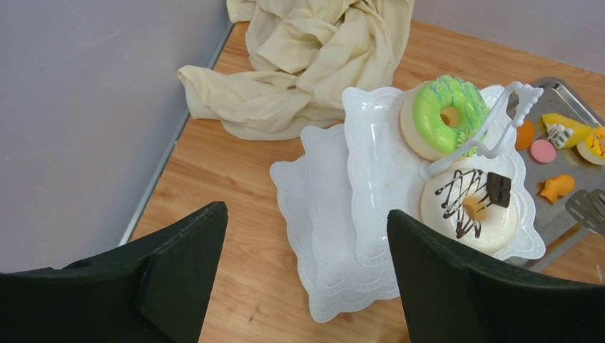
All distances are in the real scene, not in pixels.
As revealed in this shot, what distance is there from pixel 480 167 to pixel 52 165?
43.1cm

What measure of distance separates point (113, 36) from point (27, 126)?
0.142m

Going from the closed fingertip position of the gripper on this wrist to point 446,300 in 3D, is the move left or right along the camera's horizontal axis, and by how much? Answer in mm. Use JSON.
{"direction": "right", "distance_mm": 39}

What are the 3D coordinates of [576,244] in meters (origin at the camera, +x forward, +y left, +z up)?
(0.504, -0.445, -0.115)

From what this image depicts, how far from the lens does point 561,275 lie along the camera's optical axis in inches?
19.16

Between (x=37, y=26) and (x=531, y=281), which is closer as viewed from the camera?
(x=531, y=281)

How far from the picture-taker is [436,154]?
237 mm

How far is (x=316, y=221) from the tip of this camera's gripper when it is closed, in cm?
20.3

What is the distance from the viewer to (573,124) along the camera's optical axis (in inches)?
20.99

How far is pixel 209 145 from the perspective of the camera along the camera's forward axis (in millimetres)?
518

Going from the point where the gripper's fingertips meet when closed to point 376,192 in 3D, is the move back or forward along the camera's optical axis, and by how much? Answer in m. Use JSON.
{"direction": "forward", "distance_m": 0.092}

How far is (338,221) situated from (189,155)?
0.295 metres

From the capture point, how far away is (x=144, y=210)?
0.480m

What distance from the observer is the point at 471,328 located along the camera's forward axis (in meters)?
0.072

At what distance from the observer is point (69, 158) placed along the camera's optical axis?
1.167 feet

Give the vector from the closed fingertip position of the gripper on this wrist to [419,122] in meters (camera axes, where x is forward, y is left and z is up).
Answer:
(0.086, -0.086, 0.058)

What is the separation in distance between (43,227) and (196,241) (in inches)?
14.09

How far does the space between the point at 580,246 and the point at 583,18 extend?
1.298 feet

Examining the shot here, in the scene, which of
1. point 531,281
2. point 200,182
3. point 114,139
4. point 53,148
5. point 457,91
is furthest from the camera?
point 200,182

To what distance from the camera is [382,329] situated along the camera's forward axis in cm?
44.5

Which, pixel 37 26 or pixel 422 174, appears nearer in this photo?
pixel 422 174

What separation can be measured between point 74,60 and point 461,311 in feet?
1.353

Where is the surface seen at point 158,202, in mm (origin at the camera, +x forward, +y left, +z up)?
(483, 236, -44)

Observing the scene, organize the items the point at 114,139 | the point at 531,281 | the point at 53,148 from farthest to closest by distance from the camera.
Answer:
the point at 114,139 > the point at 53,148 > the point at 531,281

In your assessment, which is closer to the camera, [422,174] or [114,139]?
[422,174]

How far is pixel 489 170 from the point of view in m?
0.247

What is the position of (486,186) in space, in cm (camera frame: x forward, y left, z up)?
(22.1, -12.9, -0.8)
